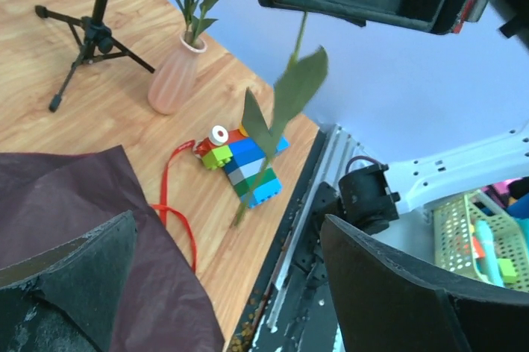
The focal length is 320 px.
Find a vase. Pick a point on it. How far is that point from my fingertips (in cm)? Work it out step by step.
Where the fingertips would meet: at (228, 219), depth ≈ 14.9 cm
Vase: at (175, 74), depth ≈ 44.5 cm
Ahead = object depth - fingertip depth = 44.5 - 14.9 = 29.6 cm
Right of the fingertips ≈ -7.5 cm
Down from the fingertips ≈ -16.6 cm
Straight-line distance = sqrt(ahead^2 + right^2 + down^2) = sqrt(29.6^2 + (-7.5)^2 + (-16.6)^2) = 34.8 cm
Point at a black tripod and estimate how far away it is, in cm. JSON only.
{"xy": [98, 39], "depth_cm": 43.3}
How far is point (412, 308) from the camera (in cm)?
7.6
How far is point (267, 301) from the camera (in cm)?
44.0
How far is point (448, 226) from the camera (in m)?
0.720
